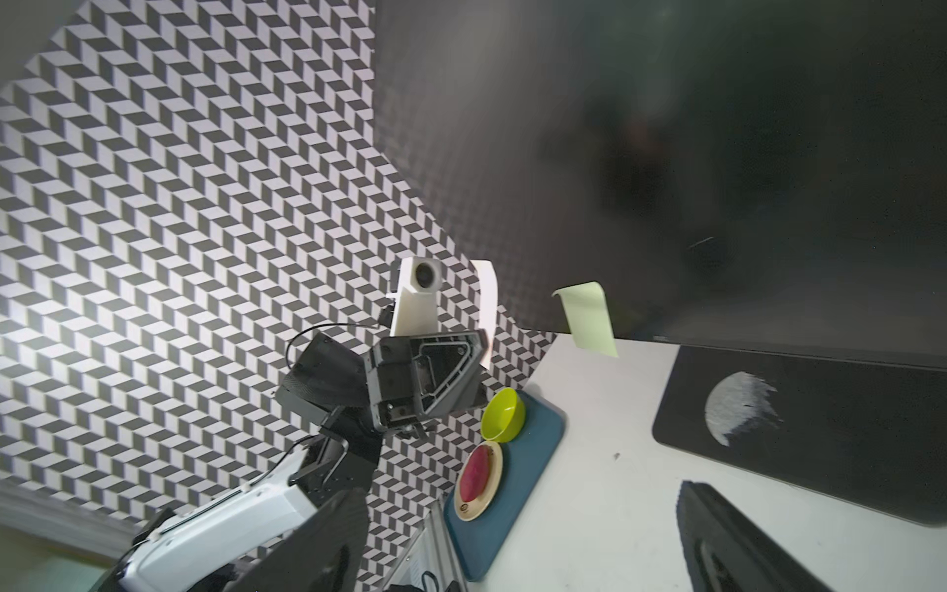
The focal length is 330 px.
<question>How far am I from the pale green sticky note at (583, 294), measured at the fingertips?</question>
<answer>That's about 24.1 centimetres.</answer>
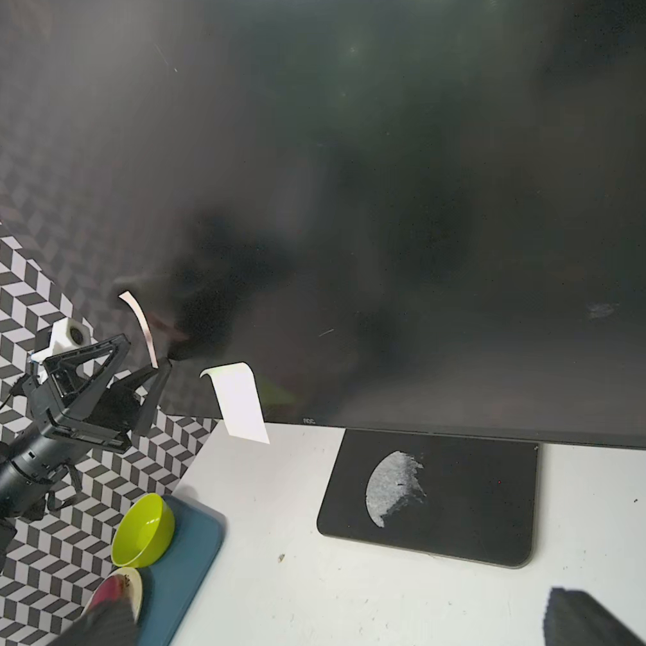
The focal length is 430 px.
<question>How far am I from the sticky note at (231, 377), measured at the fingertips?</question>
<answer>That's about 28.9 centimetres.</answer>
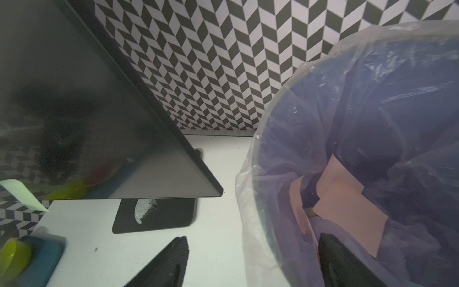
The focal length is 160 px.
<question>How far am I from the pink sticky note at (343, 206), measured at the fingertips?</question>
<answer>That's about 20.5 centimetres.</answer>
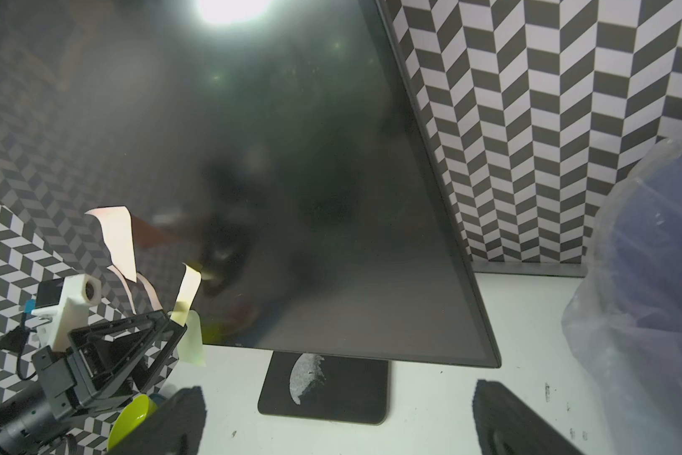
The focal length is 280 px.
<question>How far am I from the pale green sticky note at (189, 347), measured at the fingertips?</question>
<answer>That's about 33.9 centimetres.</answer>
